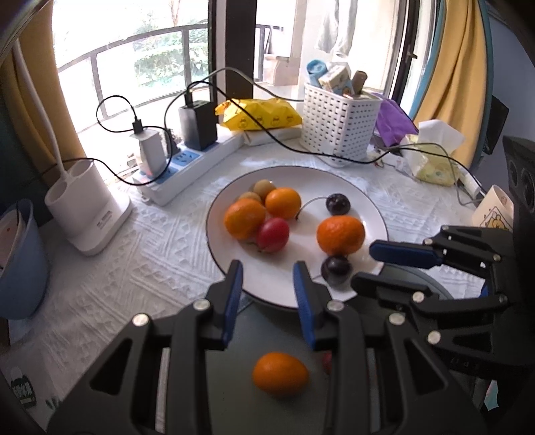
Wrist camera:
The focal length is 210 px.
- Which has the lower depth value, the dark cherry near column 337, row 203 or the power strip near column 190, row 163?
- The dark cherry.
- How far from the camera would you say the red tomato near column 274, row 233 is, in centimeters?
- Roughly 17.8 centimeters.
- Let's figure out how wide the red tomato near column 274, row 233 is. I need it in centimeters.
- Roughly 2.8 centimeters.
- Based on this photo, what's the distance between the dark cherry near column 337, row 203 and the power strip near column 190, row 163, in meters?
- Roughly 0.190 meters.
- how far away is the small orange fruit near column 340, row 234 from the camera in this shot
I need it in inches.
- Roughly 6.3 inches.
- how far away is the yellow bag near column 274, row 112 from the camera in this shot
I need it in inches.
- Roughly 12.1 inches.
